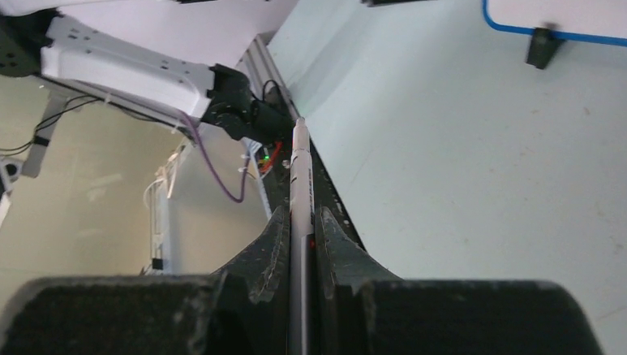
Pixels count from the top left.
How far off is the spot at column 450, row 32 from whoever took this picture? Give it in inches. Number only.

16.0

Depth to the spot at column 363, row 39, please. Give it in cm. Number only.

51.5

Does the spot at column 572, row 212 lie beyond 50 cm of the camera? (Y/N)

N

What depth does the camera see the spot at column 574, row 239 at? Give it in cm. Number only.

26.8

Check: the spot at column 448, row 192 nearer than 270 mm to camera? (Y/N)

N

